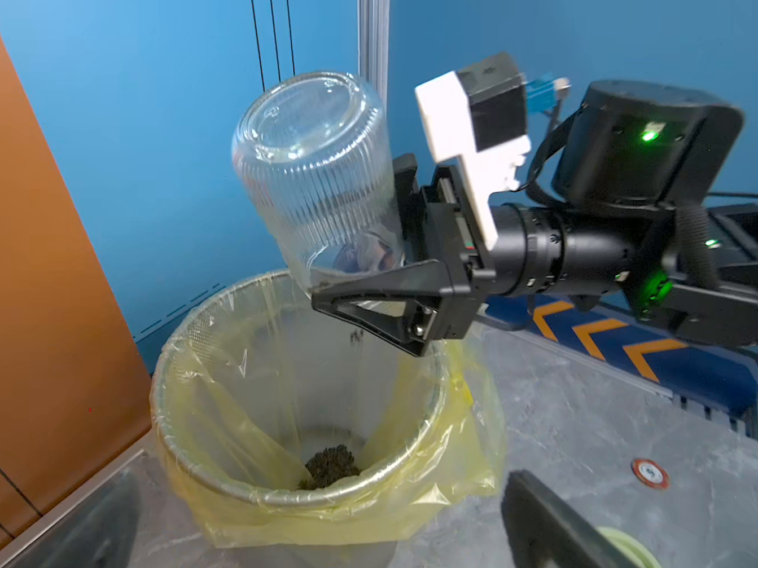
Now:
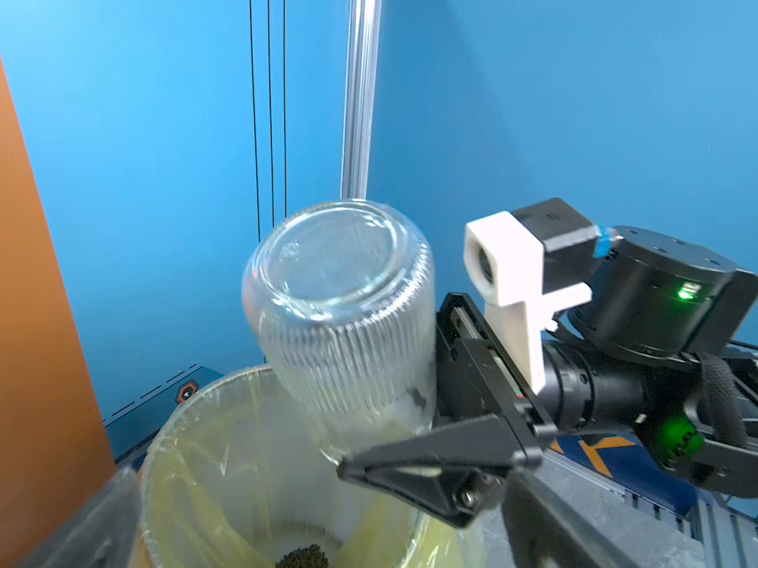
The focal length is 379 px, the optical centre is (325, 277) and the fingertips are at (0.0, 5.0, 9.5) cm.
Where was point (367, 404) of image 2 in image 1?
[331, 241]
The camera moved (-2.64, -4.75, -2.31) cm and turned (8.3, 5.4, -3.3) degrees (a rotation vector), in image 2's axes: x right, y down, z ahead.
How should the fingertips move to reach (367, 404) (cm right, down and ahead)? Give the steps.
Same point in image 1: (331, 241)
Lens distortion: small, but non-square pixels can throw off triangulation
Estimated depth ≈ 16.2 cm
Right of the camera ≈ 1.8 cm
Down from the camera ≈ 5.1 cm
From the fingertips = (right, down, depth) − fingertips = (1.8, 5.1, 16.2) − (0.0, 5.0, 9.5) = (1.8, 0.1, 6.7) cm
Between the fingers? no
